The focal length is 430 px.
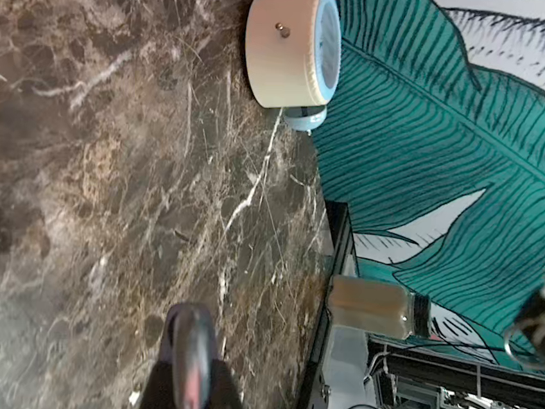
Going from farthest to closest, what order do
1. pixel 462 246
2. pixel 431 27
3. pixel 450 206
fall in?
pixel 462 246 → pixel 450 206 → pixel 431 27

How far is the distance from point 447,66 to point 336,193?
215mm

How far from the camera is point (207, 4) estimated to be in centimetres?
26.0

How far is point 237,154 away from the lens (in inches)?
12.38

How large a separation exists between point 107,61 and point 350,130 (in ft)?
1.342

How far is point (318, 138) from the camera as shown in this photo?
574mm

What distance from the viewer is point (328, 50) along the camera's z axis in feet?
1.056

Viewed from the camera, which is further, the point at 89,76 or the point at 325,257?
the point at 325,257

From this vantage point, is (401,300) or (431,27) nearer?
(431,27)

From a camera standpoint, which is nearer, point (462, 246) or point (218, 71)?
point (218, 71)

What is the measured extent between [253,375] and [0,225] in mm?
263

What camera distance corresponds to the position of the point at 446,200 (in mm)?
579

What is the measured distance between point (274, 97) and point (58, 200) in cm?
20.0

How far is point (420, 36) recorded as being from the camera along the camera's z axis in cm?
45.9

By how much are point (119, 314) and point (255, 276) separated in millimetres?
163

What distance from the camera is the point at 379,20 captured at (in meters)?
0.458

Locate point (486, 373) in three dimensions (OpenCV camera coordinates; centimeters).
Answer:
(30.0, 22.2, 75.0)

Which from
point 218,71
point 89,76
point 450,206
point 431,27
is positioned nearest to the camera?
point 89,76

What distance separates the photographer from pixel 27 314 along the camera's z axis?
154mm

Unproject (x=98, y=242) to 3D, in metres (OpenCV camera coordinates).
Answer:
(-0.078, 0.016, 0.186)

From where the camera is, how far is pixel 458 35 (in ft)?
1.471

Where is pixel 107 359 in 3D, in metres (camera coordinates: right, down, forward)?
(-0.077, 0.066, 0.199)

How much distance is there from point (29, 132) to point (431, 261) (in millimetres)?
595
